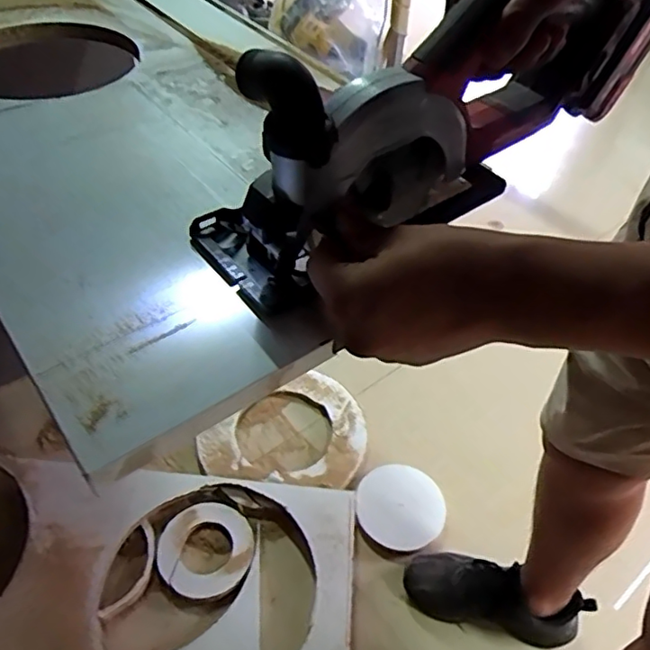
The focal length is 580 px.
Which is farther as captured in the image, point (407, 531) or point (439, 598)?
point (407, 531)

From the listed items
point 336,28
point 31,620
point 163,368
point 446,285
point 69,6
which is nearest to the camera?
point 446,285

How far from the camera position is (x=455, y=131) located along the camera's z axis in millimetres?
408

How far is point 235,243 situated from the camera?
0.406 meters

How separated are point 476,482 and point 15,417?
0.909 meters

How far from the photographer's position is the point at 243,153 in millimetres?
479

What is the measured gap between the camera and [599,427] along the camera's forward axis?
575 mm

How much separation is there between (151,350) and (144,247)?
92 mm

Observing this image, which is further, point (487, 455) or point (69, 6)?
point (487, 455)

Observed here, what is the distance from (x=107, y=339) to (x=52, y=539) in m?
0.785

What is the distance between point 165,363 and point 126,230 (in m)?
0.124

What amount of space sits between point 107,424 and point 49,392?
0.043 metres

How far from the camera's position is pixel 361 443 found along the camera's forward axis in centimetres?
116.1

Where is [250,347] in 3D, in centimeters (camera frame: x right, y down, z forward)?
(-4.5, 1.3, 34.6)

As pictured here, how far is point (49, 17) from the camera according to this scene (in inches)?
24.70

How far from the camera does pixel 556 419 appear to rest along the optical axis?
2.027 feet

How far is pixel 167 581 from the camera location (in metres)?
0.976

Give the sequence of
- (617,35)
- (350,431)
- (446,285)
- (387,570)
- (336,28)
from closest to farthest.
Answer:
(446,285)
(617,35)
(387,570)
(350,431)
(336,28)

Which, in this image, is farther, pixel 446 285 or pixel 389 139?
pixel 389 139

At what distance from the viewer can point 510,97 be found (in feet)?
1.476

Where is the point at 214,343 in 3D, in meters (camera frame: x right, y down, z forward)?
(-0.067, 0.011, 0.347)

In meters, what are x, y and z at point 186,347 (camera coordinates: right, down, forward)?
(-0.082, 0.014, 0.343)

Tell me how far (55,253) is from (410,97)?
0.254 metres
